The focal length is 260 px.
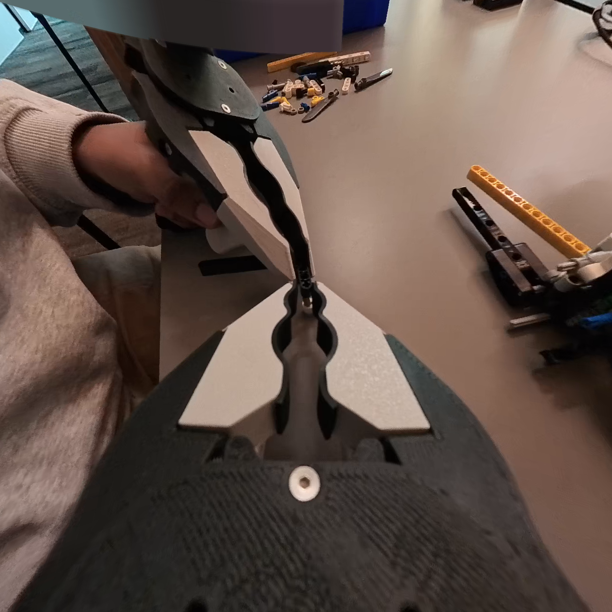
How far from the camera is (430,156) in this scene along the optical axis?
0.248 metres

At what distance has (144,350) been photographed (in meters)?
0.260

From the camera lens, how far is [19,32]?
3194 millimetres

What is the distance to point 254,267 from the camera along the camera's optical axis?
0.207 m

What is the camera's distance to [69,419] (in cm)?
16.9

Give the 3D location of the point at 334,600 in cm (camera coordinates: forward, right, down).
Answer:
(3.7, 0.4, 4.3)

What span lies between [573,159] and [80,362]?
430 mm

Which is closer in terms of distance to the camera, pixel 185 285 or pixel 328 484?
pixel 328 484

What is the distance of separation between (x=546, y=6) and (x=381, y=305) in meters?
0.546

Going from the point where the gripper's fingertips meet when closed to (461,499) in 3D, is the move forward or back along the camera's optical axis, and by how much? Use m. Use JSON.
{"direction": "back", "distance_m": 0.102}

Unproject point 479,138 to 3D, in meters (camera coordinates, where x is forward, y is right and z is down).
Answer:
(0.252, 0.170, -0.165)

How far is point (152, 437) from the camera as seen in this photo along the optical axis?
6.1cm

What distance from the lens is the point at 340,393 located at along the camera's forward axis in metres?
0.072

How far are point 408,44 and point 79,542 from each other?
55.0 centimetres

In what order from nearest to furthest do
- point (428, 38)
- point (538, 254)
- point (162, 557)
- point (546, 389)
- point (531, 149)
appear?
point (162, 557), point (546, 389), point (538, 254), point (531, 149), point (428, 38)

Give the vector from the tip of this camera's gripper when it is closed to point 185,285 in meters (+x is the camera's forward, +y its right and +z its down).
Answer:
(0.059, -0.099, -0.003)

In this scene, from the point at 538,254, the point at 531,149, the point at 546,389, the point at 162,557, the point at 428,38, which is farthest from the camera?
the point at 428,38

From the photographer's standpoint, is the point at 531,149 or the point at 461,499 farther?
the point at 531,149

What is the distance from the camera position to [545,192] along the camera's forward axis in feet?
0.693

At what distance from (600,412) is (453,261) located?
0.379 ft

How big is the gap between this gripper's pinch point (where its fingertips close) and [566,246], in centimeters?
16.5

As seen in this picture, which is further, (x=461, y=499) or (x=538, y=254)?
(x=538, y=254)

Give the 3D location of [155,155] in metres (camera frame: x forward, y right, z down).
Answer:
(0.164, -0.097, -0.096)

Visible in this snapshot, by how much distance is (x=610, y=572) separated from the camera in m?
0.110

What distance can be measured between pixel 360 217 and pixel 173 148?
0.147 metres

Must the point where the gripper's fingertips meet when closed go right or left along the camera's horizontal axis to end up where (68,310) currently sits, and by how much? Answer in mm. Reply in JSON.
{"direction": "left", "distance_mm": 174}

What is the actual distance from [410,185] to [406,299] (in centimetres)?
11.9
